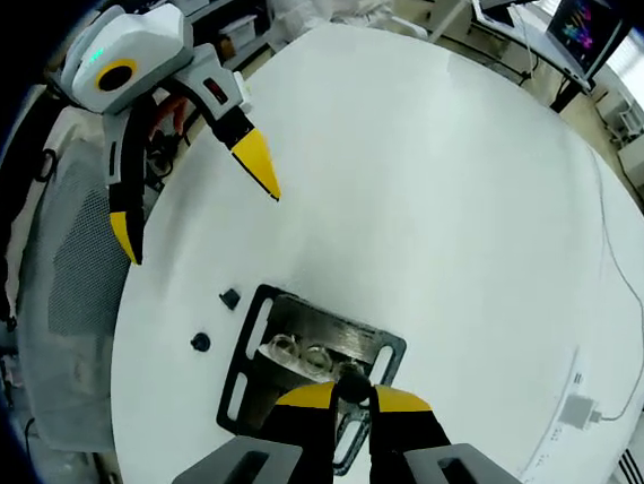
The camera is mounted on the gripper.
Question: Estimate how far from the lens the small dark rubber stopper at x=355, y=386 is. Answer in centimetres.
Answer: approximately 10.7 cm

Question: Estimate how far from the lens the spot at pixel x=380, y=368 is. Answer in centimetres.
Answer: approximately 17.3 cm

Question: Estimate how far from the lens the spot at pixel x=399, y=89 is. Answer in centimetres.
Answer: approximately 26.0 cm

